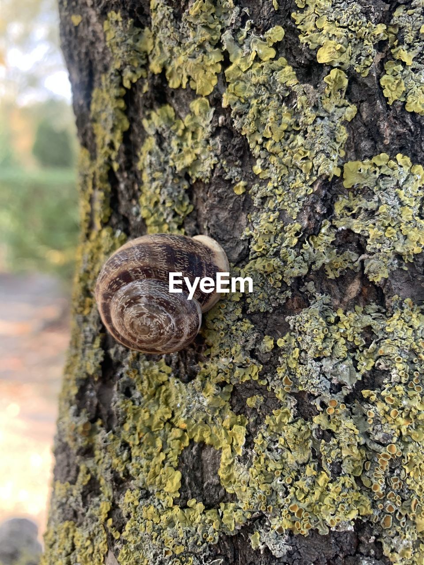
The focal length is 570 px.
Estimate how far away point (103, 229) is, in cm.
13.6
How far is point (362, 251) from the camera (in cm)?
11.2
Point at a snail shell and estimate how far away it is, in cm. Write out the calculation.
Position in the image: (150, 293)
Endpoints: (113, 335), (211, 238)
Apparent span = sqrt((211 - 113)**2 + (335 - 238)**2) = 138 px
Real span ~ 2.8 cm
Depth = focal length * real span / apparent span = 570 * 2.8 / 138 = 11.6 cm
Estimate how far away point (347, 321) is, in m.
0.11
